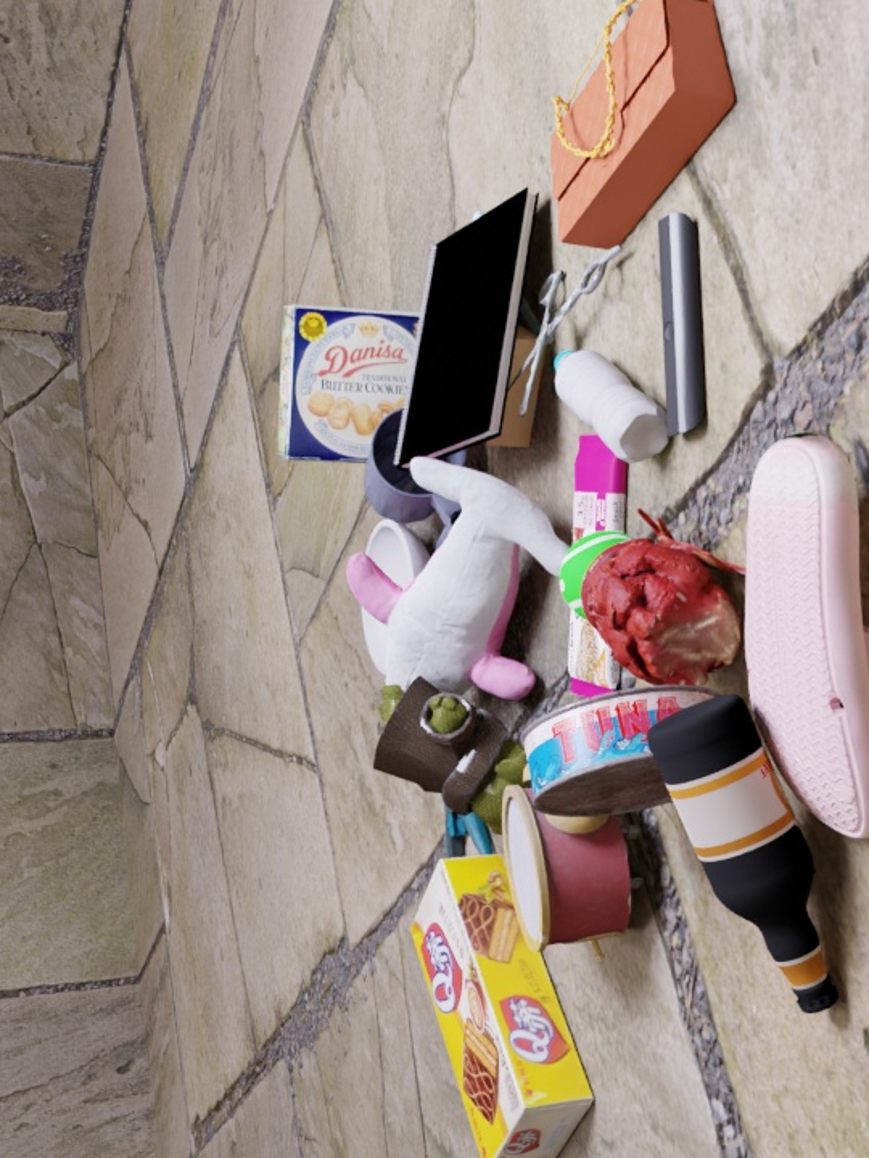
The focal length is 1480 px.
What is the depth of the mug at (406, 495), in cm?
132.1
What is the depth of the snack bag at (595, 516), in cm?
108.8
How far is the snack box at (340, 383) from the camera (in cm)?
139.0
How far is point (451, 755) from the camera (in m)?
1.143
